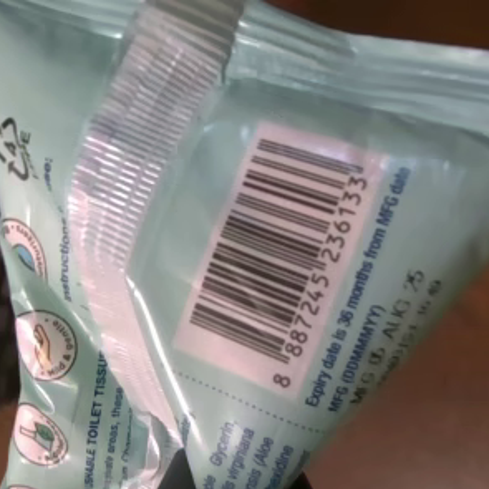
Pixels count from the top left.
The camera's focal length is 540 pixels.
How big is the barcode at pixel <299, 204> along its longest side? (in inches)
1.2in.

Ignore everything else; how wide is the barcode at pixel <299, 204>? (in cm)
1.6cm.

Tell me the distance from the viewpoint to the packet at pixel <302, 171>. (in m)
0.061m.

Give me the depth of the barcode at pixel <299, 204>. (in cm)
6.1cm.

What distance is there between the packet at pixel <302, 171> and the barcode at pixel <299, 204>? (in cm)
0.4cm.

